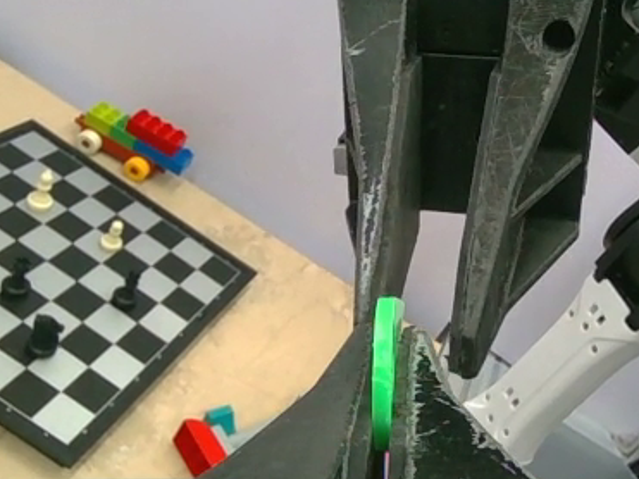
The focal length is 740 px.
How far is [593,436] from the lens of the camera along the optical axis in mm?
922

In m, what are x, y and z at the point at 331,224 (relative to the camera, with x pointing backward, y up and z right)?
(-0.952, 0.019, 0.019)

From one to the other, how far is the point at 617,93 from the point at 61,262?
0.60 meters

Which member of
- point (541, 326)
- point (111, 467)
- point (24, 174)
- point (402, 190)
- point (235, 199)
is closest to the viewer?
point (402, 190)

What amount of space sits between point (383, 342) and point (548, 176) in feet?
0.30

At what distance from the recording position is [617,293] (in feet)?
1.72

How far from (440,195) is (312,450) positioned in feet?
0.48

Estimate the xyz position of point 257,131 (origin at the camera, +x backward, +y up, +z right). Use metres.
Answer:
(-0.936, 0.134, -0.073)

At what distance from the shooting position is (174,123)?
977 millimetres

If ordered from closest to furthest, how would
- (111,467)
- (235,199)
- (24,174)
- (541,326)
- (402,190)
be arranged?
1. (402,190)
2. (111,467)
3. (24,174)
4. (541,326)
5. (235,199)

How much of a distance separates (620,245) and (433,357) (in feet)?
1.46

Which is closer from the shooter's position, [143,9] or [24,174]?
[24,174]

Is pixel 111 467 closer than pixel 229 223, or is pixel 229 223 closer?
pixel 111 467

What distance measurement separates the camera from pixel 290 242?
38.58 inches

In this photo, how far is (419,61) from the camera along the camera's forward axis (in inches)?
7.82

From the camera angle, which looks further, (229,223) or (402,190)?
(229,223)

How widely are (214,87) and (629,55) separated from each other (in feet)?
2.29

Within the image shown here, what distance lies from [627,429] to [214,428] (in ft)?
1.83

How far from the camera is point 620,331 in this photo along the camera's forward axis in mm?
527

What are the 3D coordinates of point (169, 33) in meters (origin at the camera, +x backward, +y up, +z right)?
(-0.920, 0.249, -0.177)

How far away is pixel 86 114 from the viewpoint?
0.92 m

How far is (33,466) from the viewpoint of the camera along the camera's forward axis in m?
0.63

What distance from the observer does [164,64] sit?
0.94m
